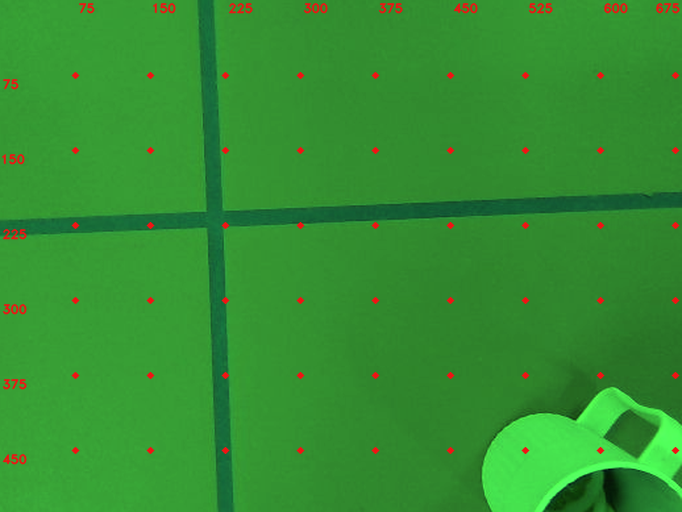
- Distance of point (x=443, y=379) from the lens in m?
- 0.37 metres
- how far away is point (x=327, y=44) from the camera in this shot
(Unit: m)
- 0.37 metres
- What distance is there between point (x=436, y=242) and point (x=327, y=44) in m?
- 0.14 metres
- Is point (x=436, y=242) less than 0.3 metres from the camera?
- no
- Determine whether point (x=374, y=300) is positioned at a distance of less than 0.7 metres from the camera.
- yes
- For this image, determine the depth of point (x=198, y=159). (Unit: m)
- 0.37 metres
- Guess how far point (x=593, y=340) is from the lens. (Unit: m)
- 0.38 metres
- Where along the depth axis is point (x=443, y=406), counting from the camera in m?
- 0.38 metres
